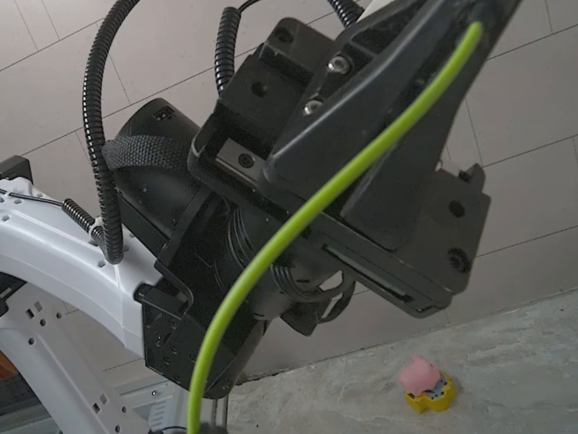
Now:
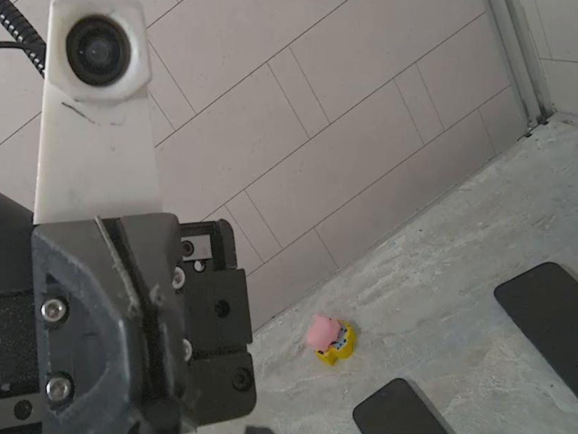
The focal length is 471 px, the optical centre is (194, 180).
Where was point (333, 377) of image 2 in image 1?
[419, 425]
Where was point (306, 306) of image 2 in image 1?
[405, 346]
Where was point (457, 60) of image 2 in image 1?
out of view
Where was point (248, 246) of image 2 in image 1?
hidden
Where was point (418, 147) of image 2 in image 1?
out of view
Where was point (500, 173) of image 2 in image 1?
out of view
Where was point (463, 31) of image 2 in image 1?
out of view
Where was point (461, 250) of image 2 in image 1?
out of view
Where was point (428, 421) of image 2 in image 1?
out of view
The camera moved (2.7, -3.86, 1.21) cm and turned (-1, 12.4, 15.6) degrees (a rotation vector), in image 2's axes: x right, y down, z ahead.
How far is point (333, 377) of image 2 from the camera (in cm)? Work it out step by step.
Same point in image 1: (419, 425)
Lens distortion: small, but non-square pixels can throw off triangulation
Depth ≈ 59.1 cm
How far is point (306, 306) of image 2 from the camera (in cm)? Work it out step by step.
Same point in image 1: (405, 346)
Lens distortion: small, but non-square pixels can throw off triangulation
Depth ≈ 70.8 cm
